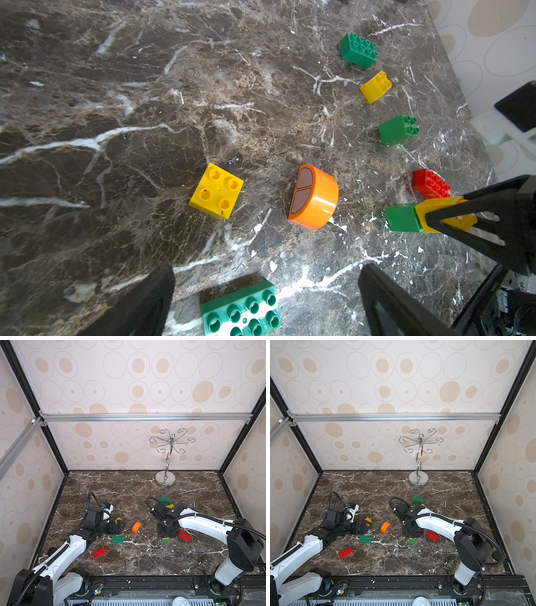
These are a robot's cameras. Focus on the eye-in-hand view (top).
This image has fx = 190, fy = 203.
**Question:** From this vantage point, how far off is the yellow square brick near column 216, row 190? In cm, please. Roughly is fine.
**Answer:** Its depth is about 14 cm.

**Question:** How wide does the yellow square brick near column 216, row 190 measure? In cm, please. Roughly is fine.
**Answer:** Roughly 3 cm.

